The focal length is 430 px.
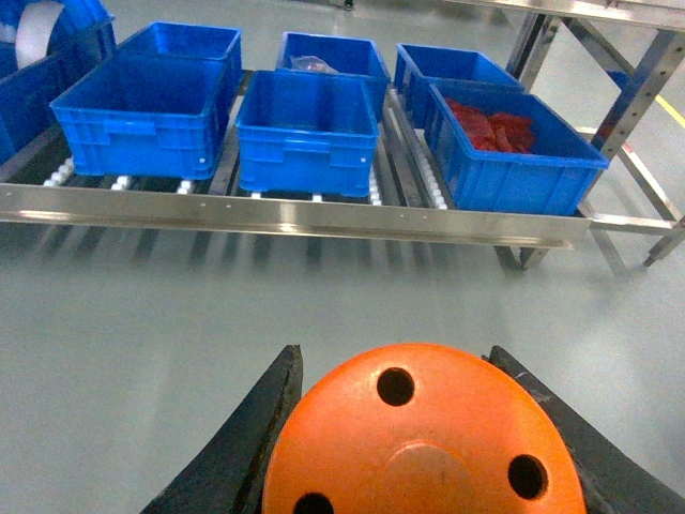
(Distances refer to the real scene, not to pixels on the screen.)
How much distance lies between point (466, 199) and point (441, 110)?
314mm

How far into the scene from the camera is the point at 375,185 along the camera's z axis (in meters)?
1.147

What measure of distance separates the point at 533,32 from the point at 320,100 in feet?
2.887

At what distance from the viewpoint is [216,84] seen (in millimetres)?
1137

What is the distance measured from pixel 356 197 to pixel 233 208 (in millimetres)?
344

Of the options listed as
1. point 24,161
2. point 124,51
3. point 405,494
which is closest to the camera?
point 405,494

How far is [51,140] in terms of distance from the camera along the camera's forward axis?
110.7 cm

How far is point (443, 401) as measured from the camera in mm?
66

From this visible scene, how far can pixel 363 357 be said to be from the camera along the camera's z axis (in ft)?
0.238

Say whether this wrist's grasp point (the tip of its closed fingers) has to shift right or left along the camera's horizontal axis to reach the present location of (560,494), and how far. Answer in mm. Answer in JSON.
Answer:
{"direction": "right", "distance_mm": 22}

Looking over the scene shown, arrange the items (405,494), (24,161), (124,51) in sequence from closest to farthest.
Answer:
1. (405,494)
2. (24,161)
3. (124,51)

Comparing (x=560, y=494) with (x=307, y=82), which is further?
(x=307, y=82)

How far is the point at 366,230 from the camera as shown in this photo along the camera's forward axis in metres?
1.070

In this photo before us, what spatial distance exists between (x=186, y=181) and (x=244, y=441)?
1087 millimetres

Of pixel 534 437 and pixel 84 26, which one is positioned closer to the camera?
pixel 534 437

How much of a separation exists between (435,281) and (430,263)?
0.072 metres

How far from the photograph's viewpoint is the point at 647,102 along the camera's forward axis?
115.1 cm

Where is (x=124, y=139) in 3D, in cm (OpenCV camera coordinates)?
(-51.0, -28.8, 97.2)

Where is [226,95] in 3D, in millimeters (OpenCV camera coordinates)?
(-368, -512, 1285)

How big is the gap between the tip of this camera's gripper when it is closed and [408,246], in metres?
1.385

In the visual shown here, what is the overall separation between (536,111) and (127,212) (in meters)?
1.248

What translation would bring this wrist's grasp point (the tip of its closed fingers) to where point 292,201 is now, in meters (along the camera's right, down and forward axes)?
(-0.140, -0.172, 0.898)

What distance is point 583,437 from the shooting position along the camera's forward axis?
0.073 m

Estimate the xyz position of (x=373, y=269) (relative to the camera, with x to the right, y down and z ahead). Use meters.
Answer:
(0.077, 0.011, 1.388)

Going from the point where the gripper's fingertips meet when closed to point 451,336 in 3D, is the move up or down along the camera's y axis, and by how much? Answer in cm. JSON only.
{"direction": "down", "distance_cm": 18.3}

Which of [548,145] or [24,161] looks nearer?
[24,161]

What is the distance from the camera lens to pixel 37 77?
1.115m
